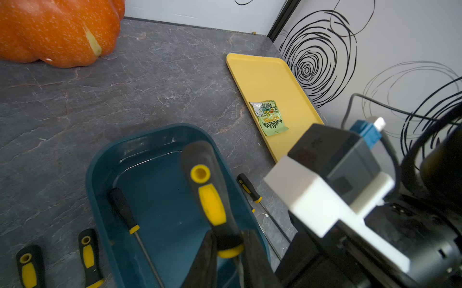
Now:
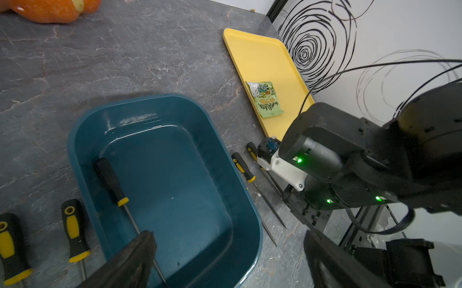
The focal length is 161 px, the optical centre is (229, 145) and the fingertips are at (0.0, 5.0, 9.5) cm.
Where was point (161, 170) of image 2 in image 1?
[170, 195]
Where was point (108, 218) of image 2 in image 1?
[120, 247]
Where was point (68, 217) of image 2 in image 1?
[84, 246]
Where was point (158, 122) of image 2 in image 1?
[166, 148]
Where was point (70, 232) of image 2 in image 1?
[86, 262]
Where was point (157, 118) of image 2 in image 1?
[166, 145]
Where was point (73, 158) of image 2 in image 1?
[90, 191]
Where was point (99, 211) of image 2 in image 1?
[112, 240]
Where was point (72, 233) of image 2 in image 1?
[88, 262]
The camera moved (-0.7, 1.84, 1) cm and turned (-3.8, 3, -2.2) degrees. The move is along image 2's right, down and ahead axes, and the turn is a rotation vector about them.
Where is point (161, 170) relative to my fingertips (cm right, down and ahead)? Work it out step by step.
Same point in image 1: (170, 195)
Lens distortion: small, but non-square pixels can throw off triangulation
Depth by eye ≈ 24.7 cm
Right of the camera ≈ -10.3 cm
Down from the camera ≈ 3.6 cm
From the fingertips = (right, down, depth) − fingertips = (-10.3, 3.6, 24.7) − (0.0, 5.0, 9.5) = (-10.3, -1.4, 15.2) cm
Would closing now pinch that exact spot? no
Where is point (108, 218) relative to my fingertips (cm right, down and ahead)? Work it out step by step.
Same point in image 1: (120, 247)
Lens distortion: small, but non-square pixels can throw off triangulation
Depth by eye ≈ 17.4 cm
Right of the camera ≈ -13.1 cm
Down from the camera ≈ 7.4 cm
From the fingertips = (right, down, depth) − fingertips = (-13.1, 7.4, 17.4) − (0.0, 5.0, 9.5) = (-13.1, 2.4, 7.9) cm
Would closing now pinch that exact spot? no
